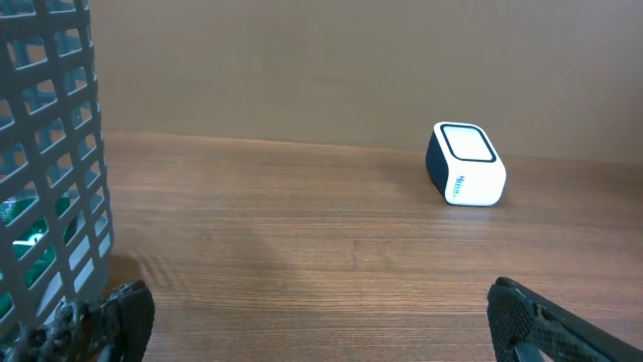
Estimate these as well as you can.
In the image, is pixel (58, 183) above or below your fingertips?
above

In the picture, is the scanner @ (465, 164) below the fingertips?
no

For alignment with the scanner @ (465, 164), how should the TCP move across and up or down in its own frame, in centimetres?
right: 20.4 cm; down: 11.0 cm

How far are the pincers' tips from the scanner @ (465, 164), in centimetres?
42.5 cm

